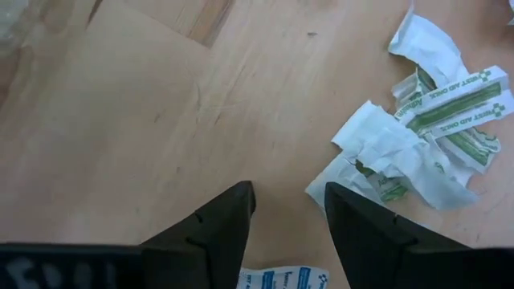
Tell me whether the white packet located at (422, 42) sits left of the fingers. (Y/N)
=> N
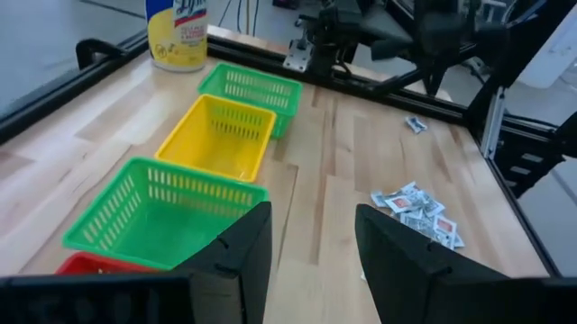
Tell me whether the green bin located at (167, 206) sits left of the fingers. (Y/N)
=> Y
